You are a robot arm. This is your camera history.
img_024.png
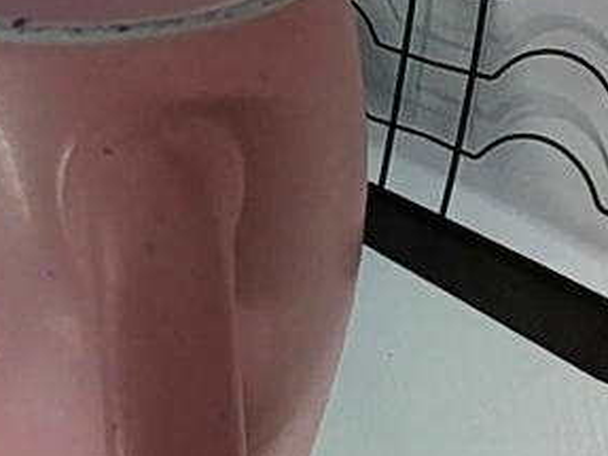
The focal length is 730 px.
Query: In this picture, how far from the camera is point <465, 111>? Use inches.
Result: About 12.5 in.
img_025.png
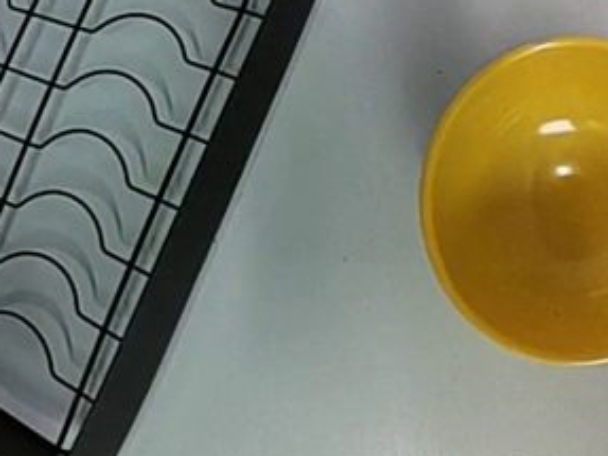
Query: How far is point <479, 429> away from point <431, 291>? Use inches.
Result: About 2.7 in.
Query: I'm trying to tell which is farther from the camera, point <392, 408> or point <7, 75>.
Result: Point <7, 75>.
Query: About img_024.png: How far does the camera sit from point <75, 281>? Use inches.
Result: About 2.6 in.
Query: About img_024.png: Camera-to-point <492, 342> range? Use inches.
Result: About 13.7 in.
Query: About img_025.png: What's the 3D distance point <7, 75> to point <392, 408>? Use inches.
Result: About 11.1 in.
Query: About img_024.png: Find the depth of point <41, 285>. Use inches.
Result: About 2.7 in.
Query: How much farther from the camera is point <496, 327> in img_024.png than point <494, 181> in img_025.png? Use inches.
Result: 2.9 in.
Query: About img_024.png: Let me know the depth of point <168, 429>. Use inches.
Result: About 2.5 in.
